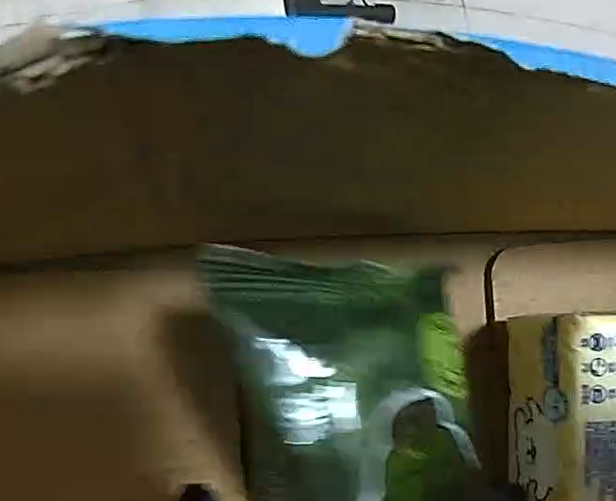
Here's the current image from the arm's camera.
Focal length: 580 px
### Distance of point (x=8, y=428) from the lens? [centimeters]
Roughly 15 cm

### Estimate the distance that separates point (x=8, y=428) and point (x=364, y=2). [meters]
Roughly 1.06 m

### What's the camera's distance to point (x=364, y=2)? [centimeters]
Roughly 104 cm

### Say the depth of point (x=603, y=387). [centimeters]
Roughly 14 cm

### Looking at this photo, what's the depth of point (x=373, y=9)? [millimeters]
Roughly 1016 mm

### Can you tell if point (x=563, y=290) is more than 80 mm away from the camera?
Yes

